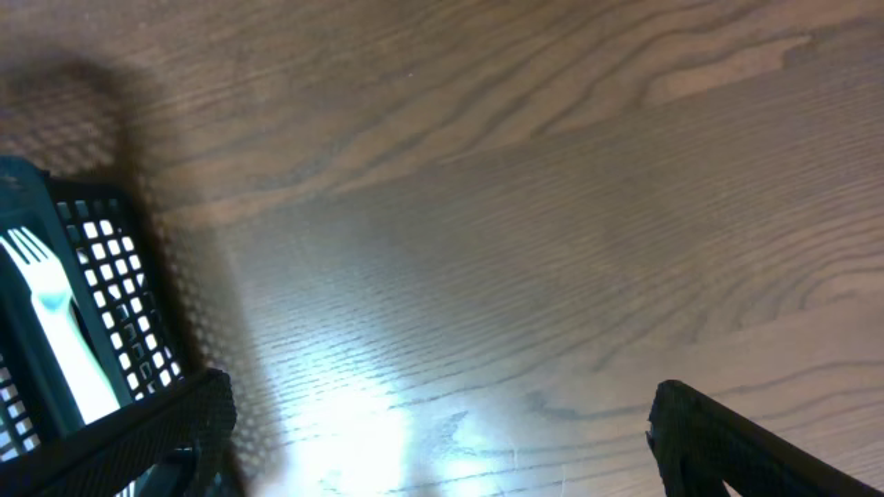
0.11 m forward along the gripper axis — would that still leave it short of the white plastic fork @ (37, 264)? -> yes
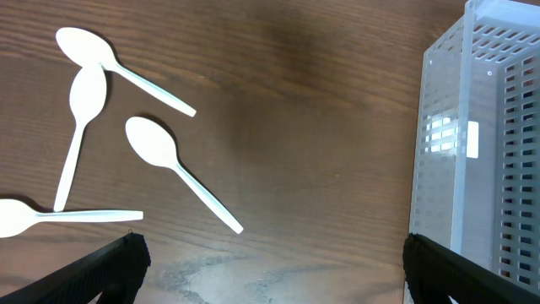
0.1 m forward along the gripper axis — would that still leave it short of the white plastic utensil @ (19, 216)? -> yes
